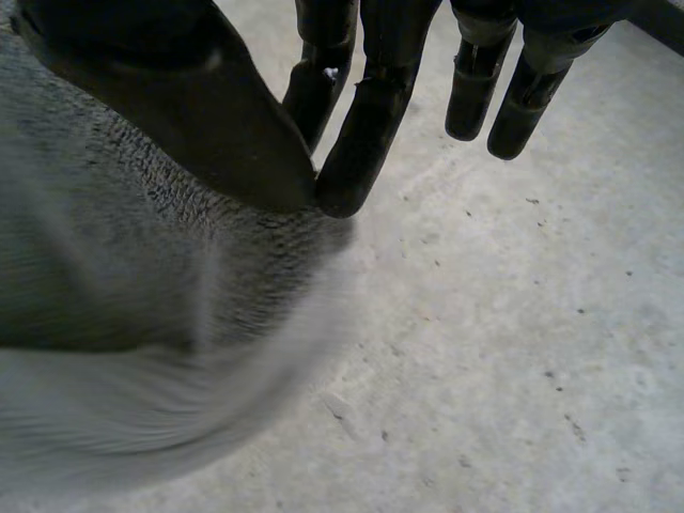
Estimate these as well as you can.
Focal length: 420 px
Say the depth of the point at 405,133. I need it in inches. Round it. 32 inches
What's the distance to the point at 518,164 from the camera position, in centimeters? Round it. 81 centimeters
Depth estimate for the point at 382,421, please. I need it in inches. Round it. 21 inches
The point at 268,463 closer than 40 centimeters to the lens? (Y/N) N
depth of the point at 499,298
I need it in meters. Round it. 0.66 meters
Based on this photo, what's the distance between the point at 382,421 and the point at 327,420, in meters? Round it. 0.07 meters
